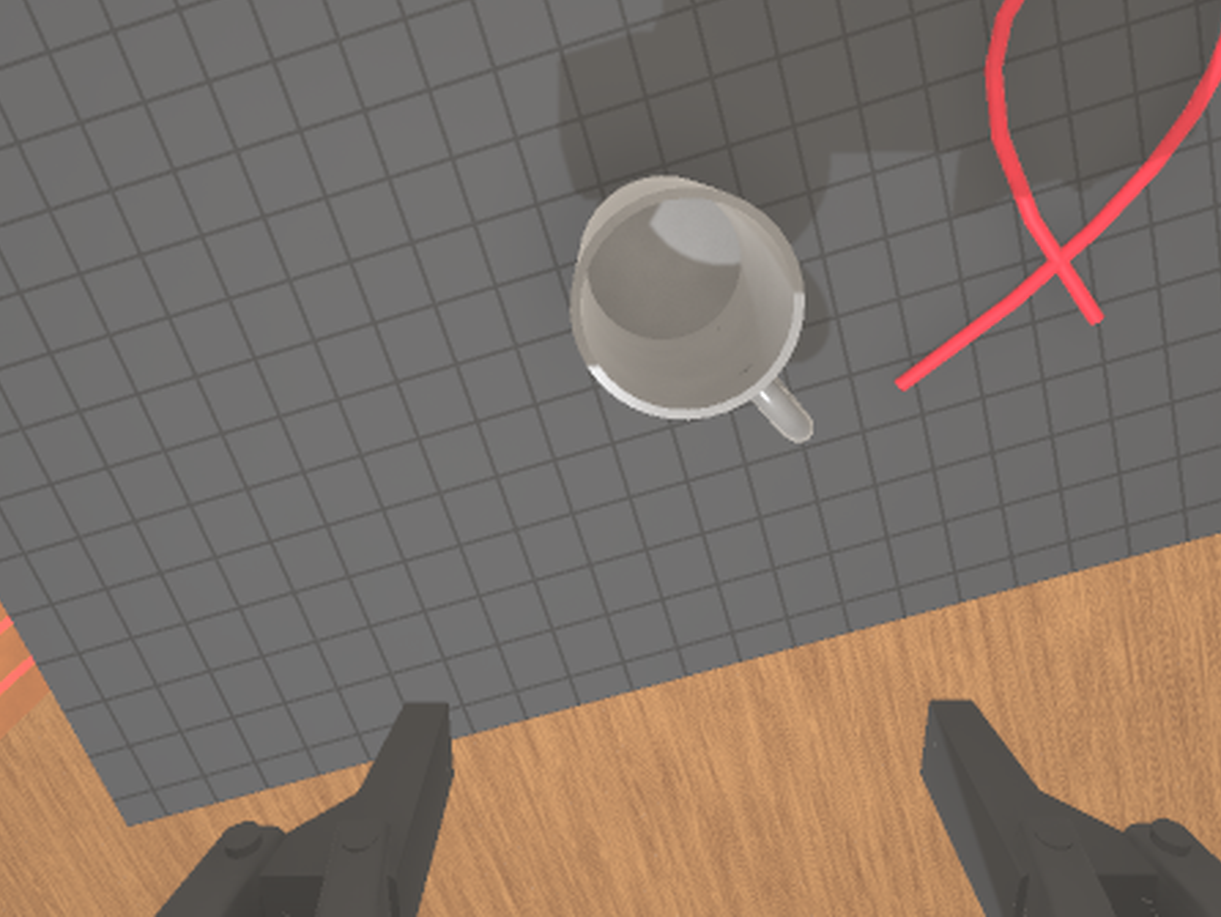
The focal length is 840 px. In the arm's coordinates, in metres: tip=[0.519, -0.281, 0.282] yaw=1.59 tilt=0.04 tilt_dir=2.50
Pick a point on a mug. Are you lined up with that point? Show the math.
Mug: pixel (688, 302)
Where the gripper would land: (635, 382)
Error right in the image: about 0.022 m
Error up in the image: about 0.035 m
Image right, in the arm's axes = (cos(yaw), sin(yaw)) = (cos(1.59), sin(1.59)) = (-0.019, 1.000)
Image up, in the arm's axes = (-sin(yaw), cos(yaw)) = (-1.000, -0.019)
Move = error right * image right + error up * image up = 0.022 * (-0.019, 1.000) + 0.035 * (-1.000, -0.019) = (-0.035, 0.021) m
Target = tip + move = (0.519, -0.281) + (-0.035, 0.021) = (0.484, -0.260) m
Distance to move = sqrt((-0.035)^2 + 0.021^2) = 0.041 m
Lined up (within 0.02 m)? 0.041 >= 0.02, so no
